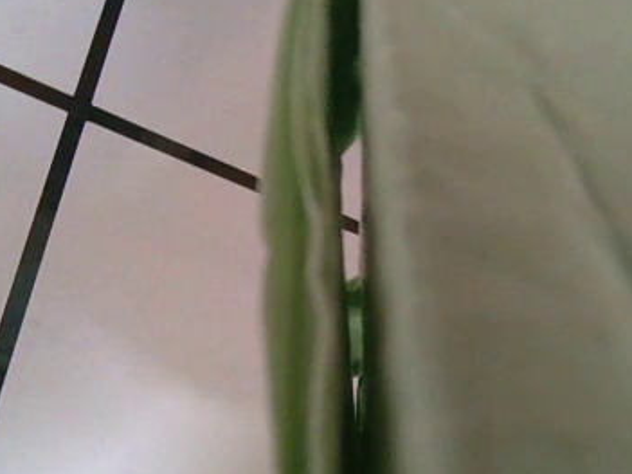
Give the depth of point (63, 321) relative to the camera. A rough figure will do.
147 millimeters.
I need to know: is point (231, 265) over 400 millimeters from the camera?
No.
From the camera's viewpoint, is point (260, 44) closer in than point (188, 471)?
No.
